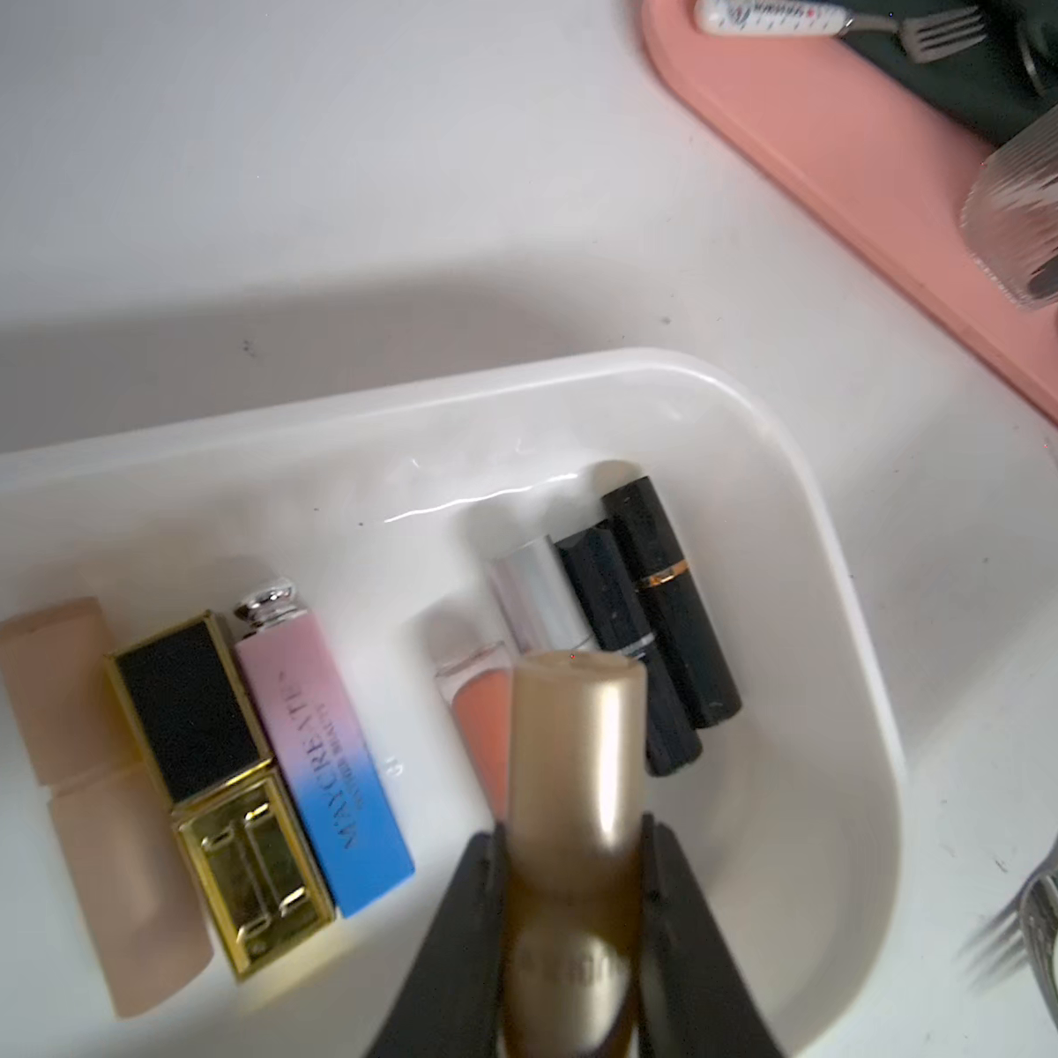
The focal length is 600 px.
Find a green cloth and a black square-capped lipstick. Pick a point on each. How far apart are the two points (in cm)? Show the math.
Green cloth: at (972, 85), depth ≈ 32.2 cm
Black square-capped lipstick: at (637, 519), depth ≈ 19.4 cm
Difference in the image plane ≈ 29.4 cm
Depth difference = 32.2 - 19.4 = 12.8 cm
Distance = √(difference in the image plane² + depth difference²) = √(29.4² + 12.8²) = 32.1 cm
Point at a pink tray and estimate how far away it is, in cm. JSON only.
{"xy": [873, 160], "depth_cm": 29.2}
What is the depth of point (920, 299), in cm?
28.4
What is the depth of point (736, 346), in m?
0.25
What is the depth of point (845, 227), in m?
0.27
